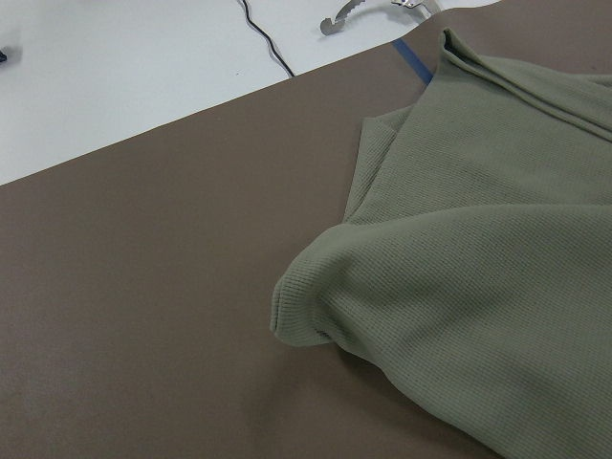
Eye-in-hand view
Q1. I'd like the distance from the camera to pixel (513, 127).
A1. 34.3 cm

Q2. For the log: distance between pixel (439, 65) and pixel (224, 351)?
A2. 29.5 cm

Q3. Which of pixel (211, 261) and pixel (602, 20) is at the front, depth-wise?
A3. pixel (211, 261)

